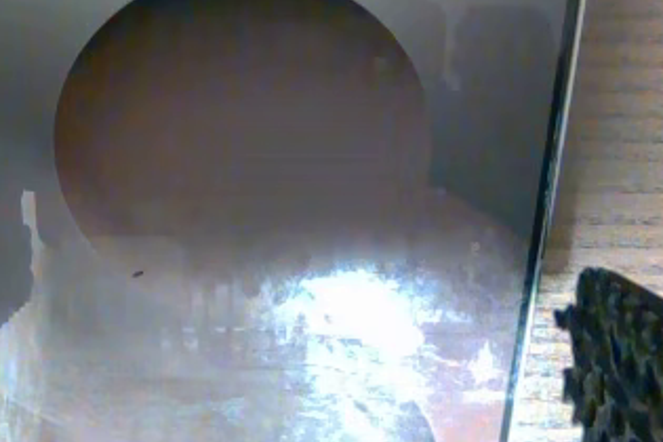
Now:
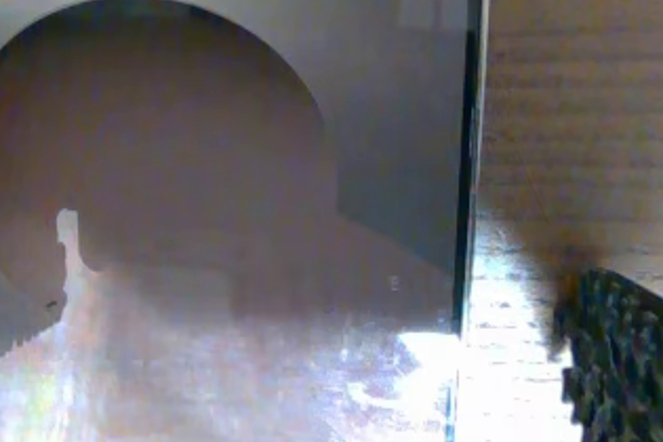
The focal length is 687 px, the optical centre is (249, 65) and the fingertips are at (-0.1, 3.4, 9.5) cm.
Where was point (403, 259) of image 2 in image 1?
[485, 227]
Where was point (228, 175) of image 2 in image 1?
[330, 143]
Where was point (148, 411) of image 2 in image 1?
[226, 377]
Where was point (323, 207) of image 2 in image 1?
[412, 177]
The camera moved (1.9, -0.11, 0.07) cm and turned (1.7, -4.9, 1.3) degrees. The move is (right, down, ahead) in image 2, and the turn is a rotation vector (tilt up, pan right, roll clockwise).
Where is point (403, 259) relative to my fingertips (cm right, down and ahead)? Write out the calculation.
Same point in image 1: (485, 227)
Lens distortion: small
Corrected for the turn = (485, 227) rotated by (-1.7, 4.9, -1.3) degrees = (559, 248)
Parallax in x = 559 - 403 = 156 px
Pixels from centre = 559 - 249 = 310 px
Depth = (focal length × move right - pixels from centre × move ahead) / parallax = (687 × 1.9 - 310 × 0.07) / 156 = (1305.3 - 21.7) / 156 = 1283.6 / 156 = 8.2 cm
Right of the camera = (x - centre x) × depth / focal length = (403 - 249) × 8.2 / 687 = 1.8 cm
Down from the camera = (y - centre y) × depth / focal length = (259 - 65) × 8.2 / 687 = 2.3 cm
Offset = (right, down, depth) - fingertips = (1.8, 2.3, 8.2) - (-0.1, 3.4, 9.5) = (1.9, -1.1, -1.3) cm
Between the fingers? maybe
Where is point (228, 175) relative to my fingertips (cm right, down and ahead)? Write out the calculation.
Same point in image 1: (330, 143)
Lens distortion: small
Corrected for the turn = (330, 143) rotated by (-1.7, 4.9, -1.3) degrees = (393, 162)
Parallax in x = 393 - 228 = 165 px
Pixels from centre = 393 - 249 = 144 px
Depth = (focal length × move right - pixels from centre × move ahead) / parallax = (687 × 1.9 - 144 × 0.07) / 165 = (1305.3 - 10.08) / 165 = 1295.22 / 165 = 7.8 cm
Right of the camera = (x - centre x) × depth / focal length = (228 - 249) × 7.8 / 687 = -0.2 cm
Down from the camera = (y - centre y) × depth / focal length = (175 - 65) × 7.8 / 687 = 1.2 cm
Offset = (right, down, depth) - fingertips = (-0.2, 1.2, 7.8) - (-0.1, 3.4, 9.5) = (-0.1, -2.2, -1.7) cm
Between the fingers? no
